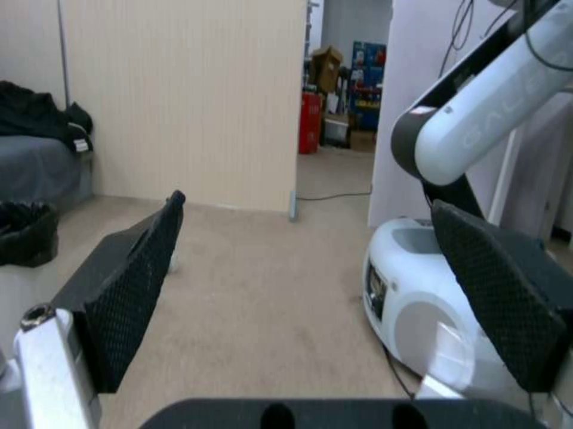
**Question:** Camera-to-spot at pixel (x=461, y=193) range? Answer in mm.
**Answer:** Close to 725mm.

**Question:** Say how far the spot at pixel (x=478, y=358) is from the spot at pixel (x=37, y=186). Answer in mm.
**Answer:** About 1641mm apart.

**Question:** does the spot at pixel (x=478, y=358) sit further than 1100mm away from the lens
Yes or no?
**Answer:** No

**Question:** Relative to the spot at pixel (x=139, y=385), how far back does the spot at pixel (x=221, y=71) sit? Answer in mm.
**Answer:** By about 925mm.

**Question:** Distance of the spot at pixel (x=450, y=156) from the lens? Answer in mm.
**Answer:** 657mm, roughly.

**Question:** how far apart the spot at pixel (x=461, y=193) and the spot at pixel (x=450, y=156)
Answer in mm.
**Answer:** About 111mm apart.

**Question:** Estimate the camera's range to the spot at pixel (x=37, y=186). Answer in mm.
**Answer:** The spot at pixel (x=37, y=186) sits about 1245mm away.

